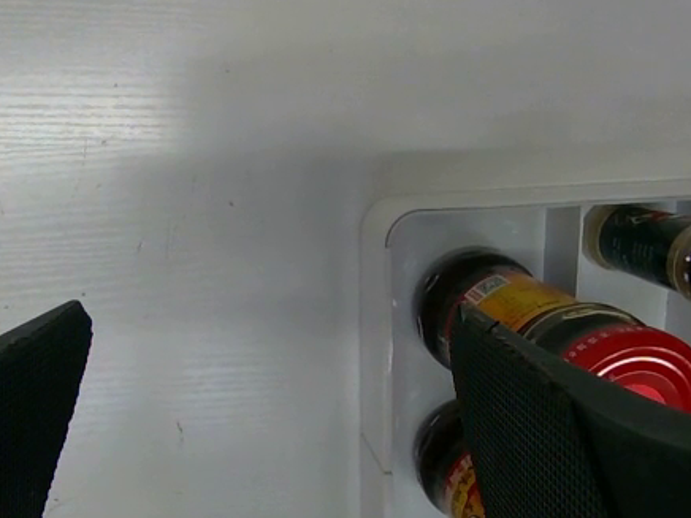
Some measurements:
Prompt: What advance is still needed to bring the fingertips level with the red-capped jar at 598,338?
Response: 2.6 cm.

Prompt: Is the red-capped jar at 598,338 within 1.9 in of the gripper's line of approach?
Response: No.

